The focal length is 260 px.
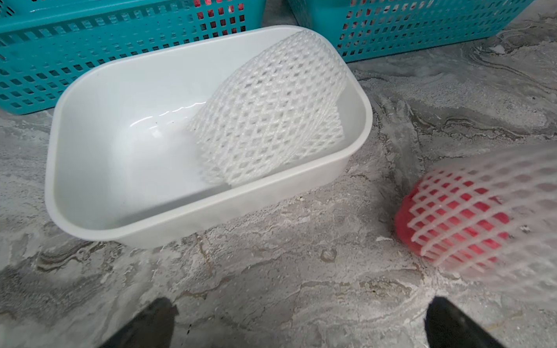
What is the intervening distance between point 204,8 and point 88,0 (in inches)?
10.44

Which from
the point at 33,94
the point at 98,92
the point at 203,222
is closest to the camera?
the point at 203,222

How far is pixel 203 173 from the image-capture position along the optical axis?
26.5 cm

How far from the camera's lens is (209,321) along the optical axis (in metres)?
0.205

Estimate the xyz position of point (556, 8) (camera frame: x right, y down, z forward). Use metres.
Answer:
(0.459, -0.257, 0.384)

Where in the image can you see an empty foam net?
(273, 107)

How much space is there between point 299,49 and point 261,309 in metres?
0.208

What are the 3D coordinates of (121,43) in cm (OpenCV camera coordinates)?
(-15.1, -11.9, 26.7)

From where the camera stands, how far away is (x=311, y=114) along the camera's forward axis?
208mm

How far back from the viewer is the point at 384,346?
0.619 feet

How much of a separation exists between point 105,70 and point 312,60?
18.7 cm

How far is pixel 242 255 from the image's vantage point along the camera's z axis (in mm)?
227

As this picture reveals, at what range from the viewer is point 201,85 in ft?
0.979

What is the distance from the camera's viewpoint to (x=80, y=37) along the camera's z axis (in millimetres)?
250

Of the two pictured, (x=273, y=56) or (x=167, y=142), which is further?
(x=167, y=142)

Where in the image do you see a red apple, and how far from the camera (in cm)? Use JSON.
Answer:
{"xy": [457, 220], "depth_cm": 15.5}

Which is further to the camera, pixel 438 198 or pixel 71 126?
pixel 71 126

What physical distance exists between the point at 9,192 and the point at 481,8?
532 millimetres

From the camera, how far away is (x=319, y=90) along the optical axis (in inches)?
8.20
